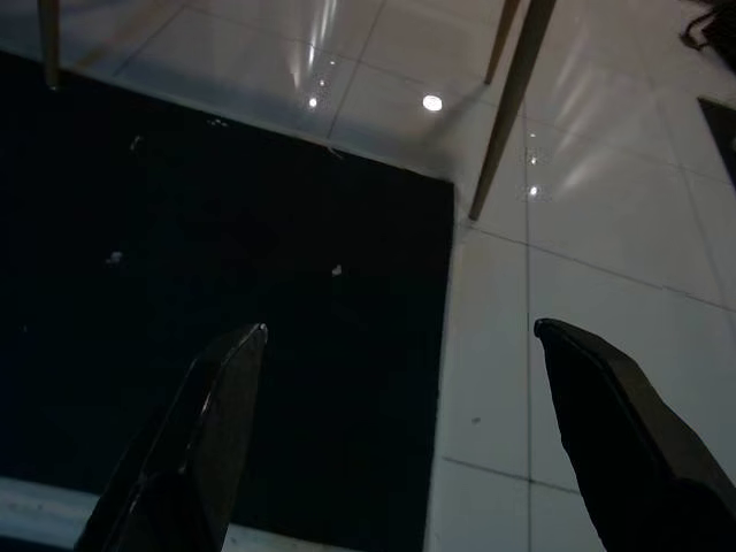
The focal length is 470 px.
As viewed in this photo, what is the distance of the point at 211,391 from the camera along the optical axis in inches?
3.07

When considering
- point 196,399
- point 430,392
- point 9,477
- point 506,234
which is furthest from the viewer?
point 506,234

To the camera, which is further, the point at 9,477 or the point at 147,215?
the point at 147,215

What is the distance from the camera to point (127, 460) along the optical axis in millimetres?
69

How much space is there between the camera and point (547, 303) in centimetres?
101.8

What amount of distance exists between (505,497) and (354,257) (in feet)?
1.71

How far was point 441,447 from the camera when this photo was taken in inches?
31.30

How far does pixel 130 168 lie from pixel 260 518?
0.74m

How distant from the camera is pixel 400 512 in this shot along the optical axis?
723 mm

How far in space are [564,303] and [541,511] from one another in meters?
0.44

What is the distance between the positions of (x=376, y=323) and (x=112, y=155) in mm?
675

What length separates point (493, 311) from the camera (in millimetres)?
976

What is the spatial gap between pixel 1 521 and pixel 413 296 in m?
0.72

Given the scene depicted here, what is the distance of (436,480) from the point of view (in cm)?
76.4

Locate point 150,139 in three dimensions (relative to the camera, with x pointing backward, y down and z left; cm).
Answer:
(-104.5, -29.4, 49.6)

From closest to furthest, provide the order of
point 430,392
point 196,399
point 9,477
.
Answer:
1. point 196,399
2. point 9,477
3. point 430,392

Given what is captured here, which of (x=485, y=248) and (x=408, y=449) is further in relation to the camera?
(x=485, y=248)

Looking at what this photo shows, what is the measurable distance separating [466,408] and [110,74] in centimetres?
114.9

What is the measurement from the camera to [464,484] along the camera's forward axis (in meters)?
0.77

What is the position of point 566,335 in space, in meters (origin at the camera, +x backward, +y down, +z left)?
(-0.096, 0.014, -0.041)

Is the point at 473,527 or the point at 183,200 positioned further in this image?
the point at 183,200

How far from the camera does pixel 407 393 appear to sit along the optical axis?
0.83m

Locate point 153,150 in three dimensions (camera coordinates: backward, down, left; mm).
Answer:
(-1029, -266, 480)
